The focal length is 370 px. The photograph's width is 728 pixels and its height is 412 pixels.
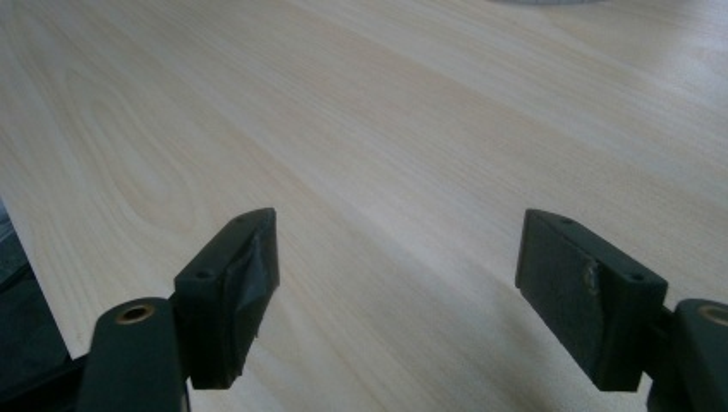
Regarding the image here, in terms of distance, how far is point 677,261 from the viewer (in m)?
0.118

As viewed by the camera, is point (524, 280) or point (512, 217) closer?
point (524, 280)

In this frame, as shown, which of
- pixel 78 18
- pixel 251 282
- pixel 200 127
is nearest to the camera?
pixel 251 282

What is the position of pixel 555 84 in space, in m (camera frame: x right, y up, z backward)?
(0.082, 0.052, -0.159)

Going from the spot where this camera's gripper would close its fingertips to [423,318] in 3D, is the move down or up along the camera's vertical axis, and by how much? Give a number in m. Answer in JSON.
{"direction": "down", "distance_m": 0.031}

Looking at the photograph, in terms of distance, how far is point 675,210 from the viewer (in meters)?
0.125

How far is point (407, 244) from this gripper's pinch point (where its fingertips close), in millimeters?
28

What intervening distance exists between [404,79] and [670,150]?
4.30 inches

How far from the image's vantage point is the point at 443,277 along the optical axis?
130 millimetres

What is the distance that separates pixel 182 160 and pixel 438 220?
0.414ft

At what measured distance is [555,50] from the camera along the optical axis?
16.8 centimetres

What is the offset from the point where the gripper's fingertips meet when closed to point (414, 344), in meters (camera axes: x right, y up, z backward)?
(0.008, -0.039, -0.009)

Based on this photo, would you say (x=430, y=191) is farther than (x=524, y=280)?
Yes

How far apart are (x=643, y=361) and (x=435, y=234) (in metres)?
0.077

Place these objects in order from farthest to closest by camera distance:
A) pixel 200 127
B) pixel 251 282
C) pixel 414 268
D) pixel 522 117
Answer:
1. pixel 200 127
2. pixel 522 117
3. pixel 414 268
4. pixel 251 282

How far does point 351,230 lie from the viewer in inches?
5.72

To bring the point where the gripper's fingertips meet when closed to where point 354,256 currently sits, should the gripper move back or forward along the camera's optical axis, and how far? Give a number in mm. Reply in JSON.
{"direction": "forward", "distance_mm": 28}

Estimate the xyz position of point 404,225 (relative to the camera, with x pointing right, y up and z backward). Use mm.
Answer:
(16, -8, -142)

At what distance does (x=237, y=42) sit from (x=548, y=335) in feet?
0.707

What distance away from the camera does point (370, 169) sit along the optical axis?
157mm

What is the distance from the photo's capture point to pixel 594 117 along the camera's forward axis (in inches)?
5.81

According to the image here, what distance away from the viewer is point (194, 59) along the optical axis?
0.219 m

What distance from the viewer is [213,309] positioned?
64mm

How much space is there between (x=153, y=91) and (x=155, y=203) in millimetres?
79

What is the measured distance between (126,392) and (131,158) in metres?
0.174

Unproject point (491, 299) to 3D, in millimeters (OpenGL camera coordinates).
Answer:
(42, -31, -123)
